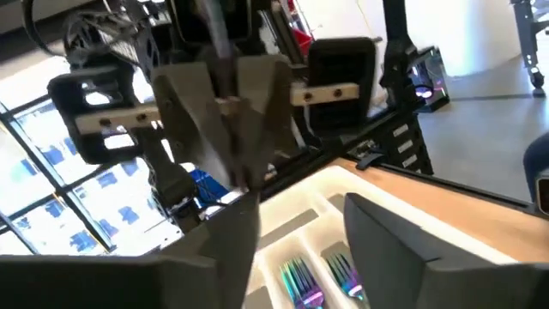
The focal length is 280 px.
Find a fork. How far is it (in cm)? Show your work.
Position in the image: (305, 293)
Endpoints: (288, 292), (315, 280)
Span in pixels = √((315 - 288)² + (292 - 280)²) = 30 px
Physical span ≈ 3.5 cm
Distance from the camera = focal length × physical span / span in pixels = 280 × 3.5 / 30 = 32.7 cm
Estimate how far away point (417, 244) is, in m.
0.07
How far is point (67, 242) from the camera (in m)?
2.84
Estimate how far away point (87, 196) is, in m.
2.91
